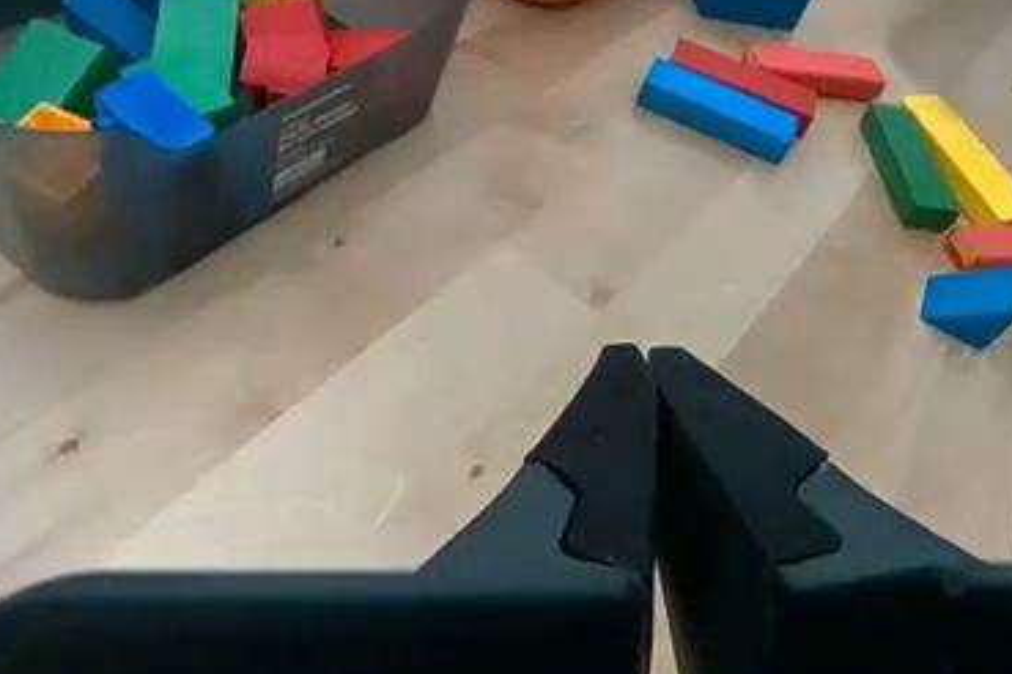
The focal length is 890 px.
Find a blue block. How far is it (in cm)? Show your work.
Location: (687, 97)
Opposite edges: (645, 78), (791, 142)
Span in pixels = sqrt((791 - 645)^2 + (142 - 78)^2) = 159 px
True span ≈ 7.4 cm
Distance from the camera = focal length * true span / span in pixels = 890 * 7.4 / 159 = 41.4 cm
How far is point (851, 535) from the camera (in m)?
0.062
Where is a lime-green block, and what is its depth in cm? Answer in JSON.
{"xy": [58, 64], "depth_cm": 31.3}
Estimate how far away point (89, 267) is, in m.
0.272
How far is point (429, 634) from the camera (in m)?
0.034
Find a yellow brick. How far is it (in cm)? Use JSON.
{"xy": [996, 201], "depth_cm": 42.0}
